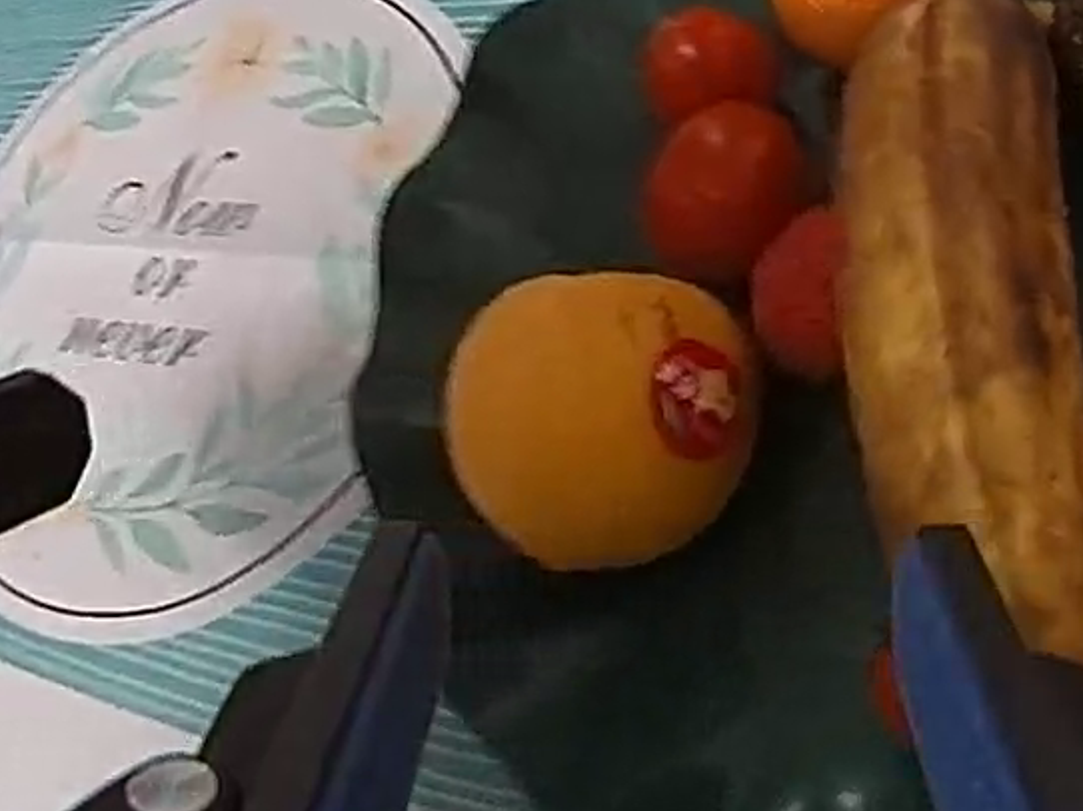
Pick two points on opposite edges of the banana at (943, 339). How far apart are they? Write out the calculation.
Real span ≈ 3.4 cm
Edges: (844, 352), (1078, 322)
Span in pixels = sqrt((1078 - 844)^2 + (352 - 322)^2) = 236 px
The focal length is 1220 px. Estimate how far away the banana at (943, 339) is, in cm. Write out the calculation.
Depth = focal length * real span / span in pixels = 1220 * 3.4 / 236 = 17.6 cm
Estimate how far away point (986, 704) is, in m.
0.090
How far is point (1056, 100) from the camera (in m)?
0.202
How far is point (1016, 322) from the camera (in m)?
0.165
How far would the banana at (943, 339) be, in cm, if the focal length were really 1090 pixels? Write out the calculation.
Depth = focal length * real span / span in pixels = 1090 * 3.4 / 236 = 15.7 cm
